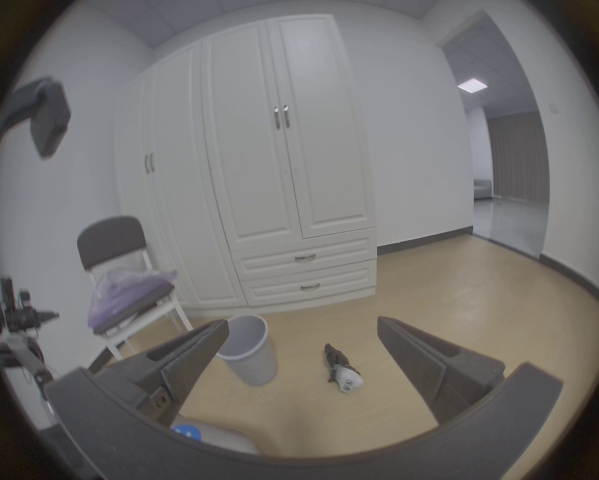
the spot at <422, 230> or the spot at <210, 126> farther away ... the spot at <422, 230>
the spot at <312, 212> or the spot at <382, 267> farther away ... the spot at <382, 267>
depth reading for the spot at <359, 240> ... 83 centimeters
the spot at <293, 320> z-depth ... 88 centimeters
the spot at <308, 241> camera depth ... 83 centimeters
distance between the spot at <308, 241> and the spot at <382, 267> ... 79 centimeters
